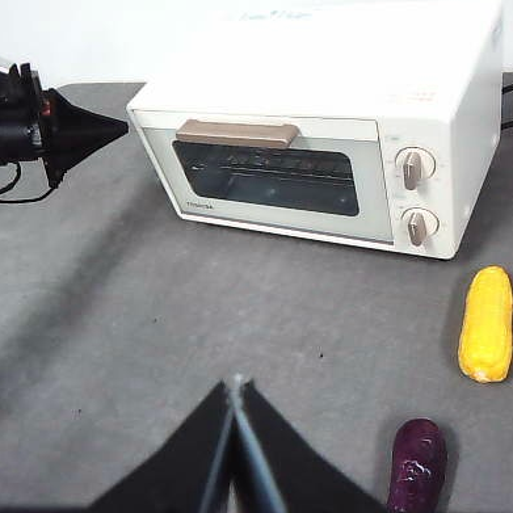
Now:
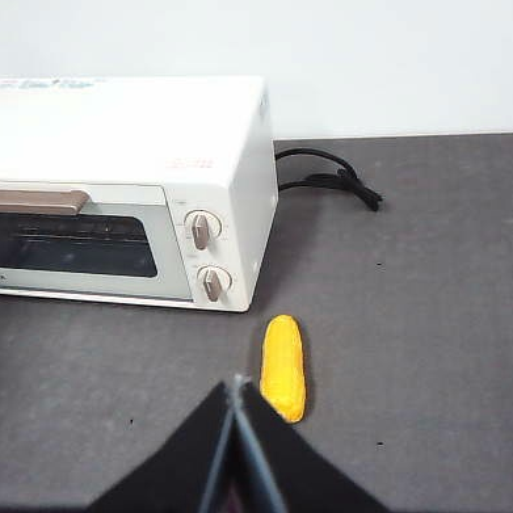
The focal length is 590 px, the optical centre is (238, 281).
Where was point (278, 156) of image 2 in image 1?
[506, 90]
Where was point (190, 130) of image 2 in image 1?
[411, 60]
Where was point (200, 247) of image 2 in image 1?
[409, 187]
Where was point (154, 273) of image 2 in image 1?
[355, 212]
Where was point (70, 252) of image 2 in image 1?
[273, 187]
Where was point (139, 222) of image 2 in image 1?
[347, 158]
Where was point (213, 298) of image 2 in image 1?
[416, 242]
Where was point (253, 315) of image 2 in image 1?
[458, 264]
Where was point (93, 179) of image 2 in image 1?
[308, 112]
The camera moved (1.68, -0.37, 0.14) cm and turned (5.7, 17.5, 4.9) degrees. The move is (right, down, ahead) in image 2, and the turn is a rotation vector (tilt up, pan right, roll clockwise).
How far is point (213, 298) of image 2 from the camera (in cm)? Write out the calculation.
In image 1: (416, 242)
Lens distortion: small
Corrected for the turn = (416, 242) rotated by (-5.7, -17.5, -4.9) degrees = (229, 295)
Shift in x = 229 − 213 = 16 px
Pixels from centre = 229 − 238 = -9 px
Depth = (focal length × move right − pixels from centre × move ahead) / shift = (590 × 1.68 − (-9) × 0.14) / 16 = (991.2 − (-1.26)) / 16 = 992.46 / 16 = 62.0 cm
